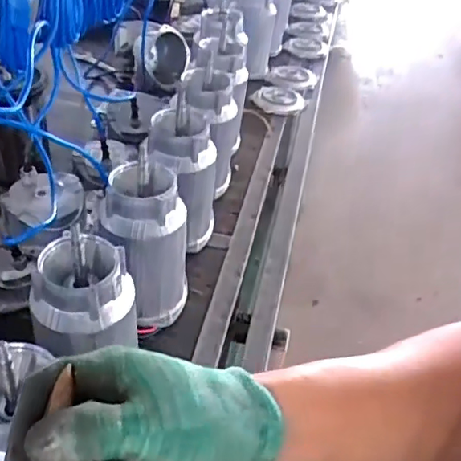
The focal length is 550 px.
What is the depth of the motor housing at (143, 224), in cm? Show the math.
Edges: (122, 164), (172, 324)
Real size ≈ 23.7 cm
Size in pixels = √((172 - 122)² + (324 - 164)²) = 168 px
Distance from the camera = focal length × real size / size in pixels = 550 × 23.7 / 168 = 77.6 cm
